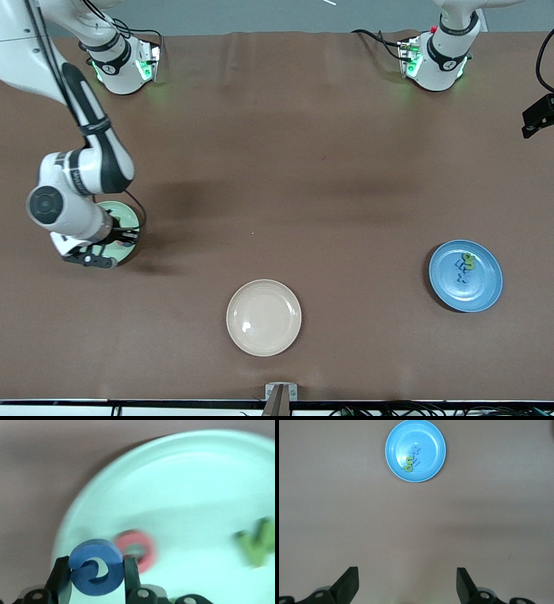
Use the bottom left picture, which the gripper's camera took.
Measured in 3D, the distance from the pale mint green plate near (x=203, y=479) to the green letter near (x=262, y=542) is 6.6 cm.
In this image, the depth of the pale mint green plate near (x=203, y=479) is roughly 19.2 cm.
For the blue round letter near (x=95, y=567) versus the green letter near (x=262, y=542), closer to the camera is the blue round letter.
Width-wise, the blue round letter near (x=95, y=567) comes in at 2.9 cm.
